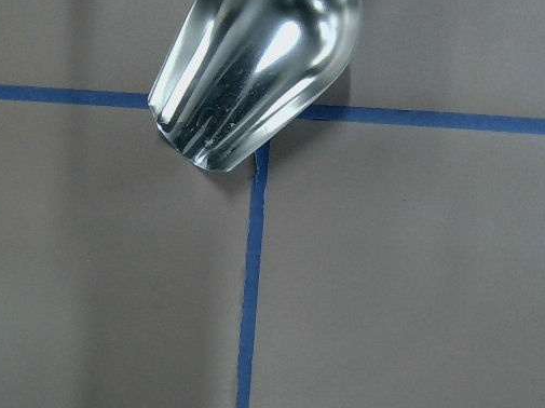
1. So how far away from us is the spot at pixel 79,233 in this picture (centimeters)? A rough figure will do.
34
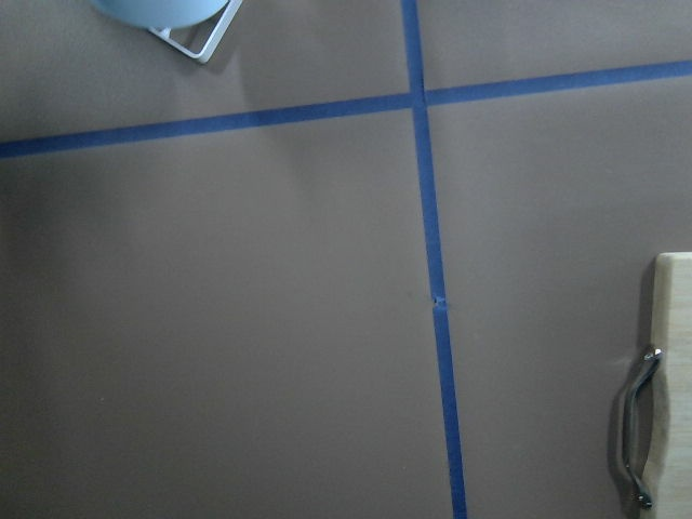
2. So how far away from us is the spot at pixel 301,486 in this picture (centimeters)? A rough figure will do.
35
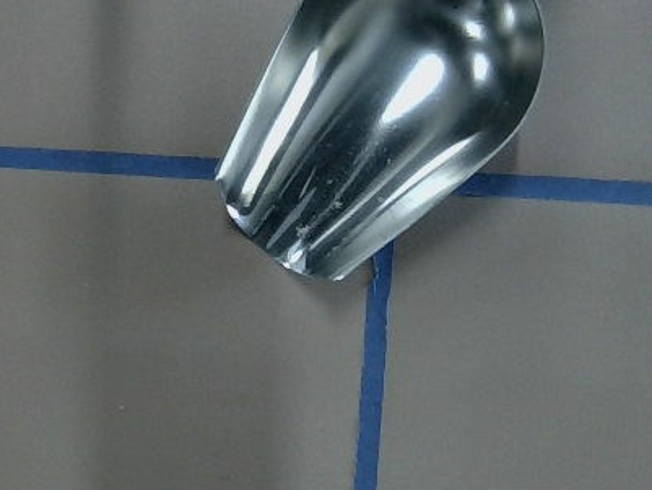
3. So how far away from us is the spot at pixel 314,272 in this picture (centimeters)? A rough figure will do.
32
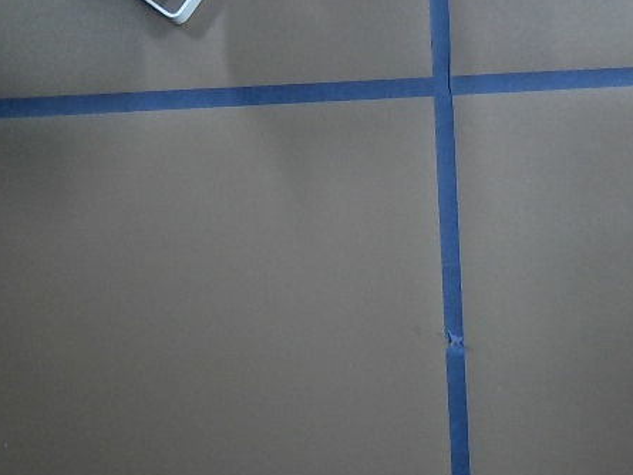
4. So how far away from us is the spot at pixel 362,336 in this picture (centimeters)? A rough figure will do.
35
